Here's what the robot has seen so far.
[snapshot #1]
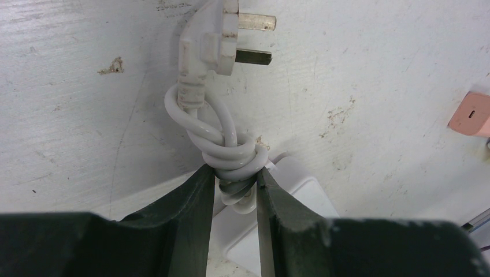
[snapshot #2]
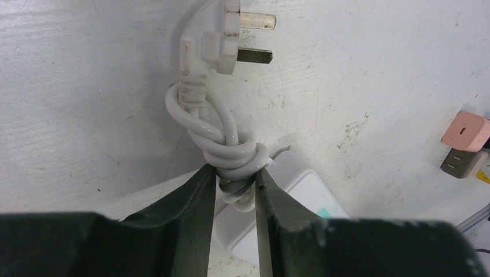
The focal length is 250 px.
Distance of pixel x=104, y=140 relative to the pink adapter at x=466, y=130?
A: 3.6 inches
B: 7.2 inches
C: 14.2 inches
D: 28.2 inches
C
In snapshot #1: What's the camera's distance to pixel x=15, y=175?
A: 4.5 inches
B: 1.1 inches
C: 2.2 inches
A
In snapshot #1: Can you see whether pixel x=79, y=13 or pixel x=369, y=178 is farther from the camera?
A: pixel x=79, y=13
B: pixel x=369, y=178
B
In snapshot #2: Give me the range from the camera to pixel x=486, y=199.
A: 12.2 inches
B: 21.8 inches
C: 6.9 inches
B
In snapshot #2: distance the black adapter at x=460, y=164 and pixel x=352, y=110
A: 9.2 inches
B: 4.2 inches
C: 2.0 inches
A
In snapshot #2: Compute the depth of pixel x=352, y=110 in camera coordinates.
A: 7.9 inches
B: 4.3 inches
A
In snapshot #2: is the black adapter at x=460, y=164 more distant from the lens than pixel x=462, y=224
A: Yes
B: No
B
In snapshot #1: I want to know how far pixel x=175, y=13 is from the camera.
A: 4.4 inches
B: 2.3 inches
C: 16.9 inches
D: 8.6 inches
A
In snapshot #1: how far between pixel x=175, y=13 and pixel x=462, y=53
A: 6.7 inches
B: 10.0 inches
B
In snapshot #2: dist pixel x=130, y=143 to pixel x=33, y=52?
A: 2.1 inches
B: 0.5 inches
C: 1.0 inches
A
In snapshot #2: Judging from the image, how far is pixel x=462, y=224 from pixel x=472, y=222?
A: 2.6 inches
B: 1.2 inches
A
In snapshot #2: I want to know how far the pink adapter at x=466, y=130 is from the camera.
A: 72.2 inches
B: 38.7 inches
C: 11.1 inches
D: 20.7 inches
C
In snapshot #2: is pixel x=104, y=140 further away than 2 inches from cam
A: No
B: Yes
B
